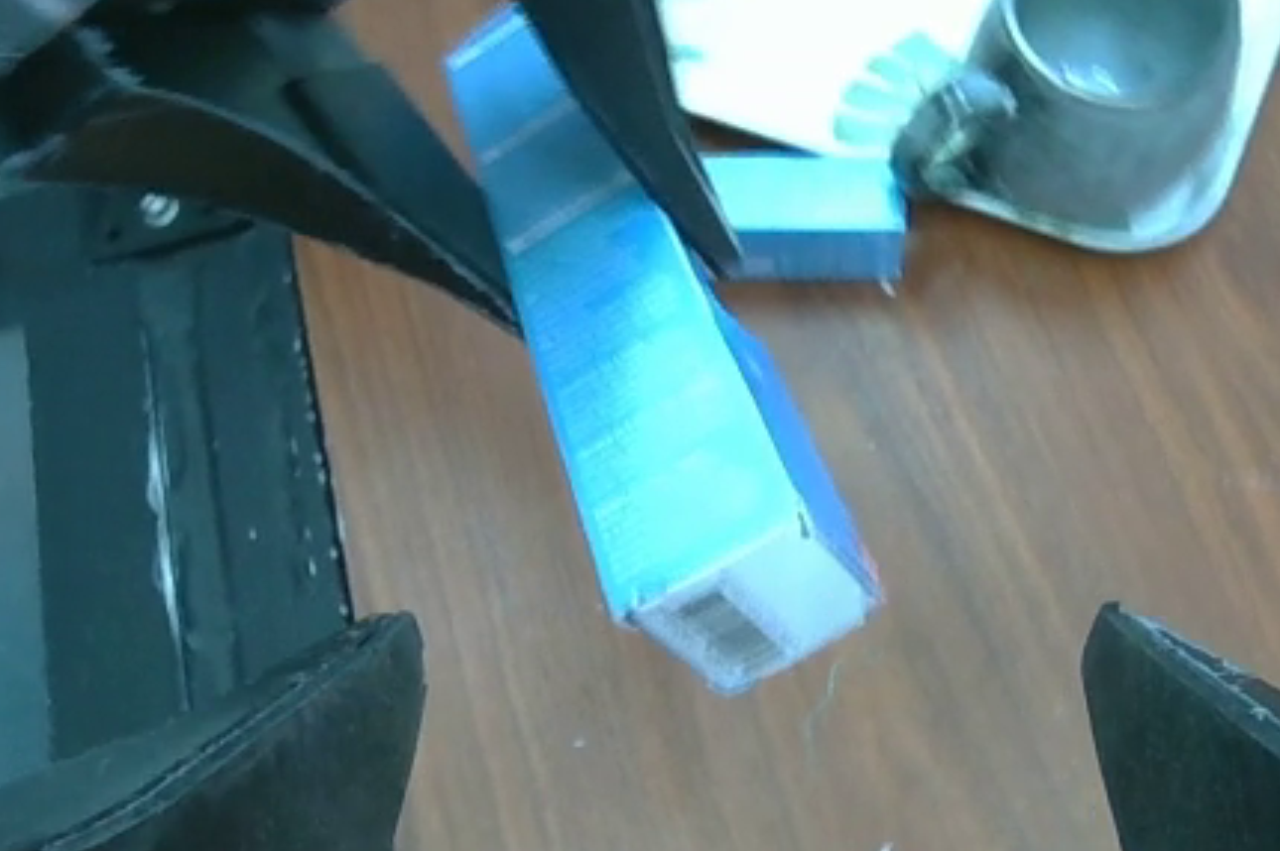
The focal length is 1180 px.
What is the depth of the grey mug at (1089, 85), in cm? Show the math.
Actual span: about 9.2 cm
Opposite edges: (985, 13), (1198, 160)
Span in the image = sqrt((1198 - 985)^2 + (160 - 13)^2) = 259 px
Depth = focal length * actual span / span in the image = 1180 * 9.2 / 259 = 41.9 cm
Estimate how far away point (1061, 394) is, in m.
0.444
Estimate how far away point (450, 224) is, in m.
0.207
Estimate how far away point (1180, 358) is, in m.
0.446
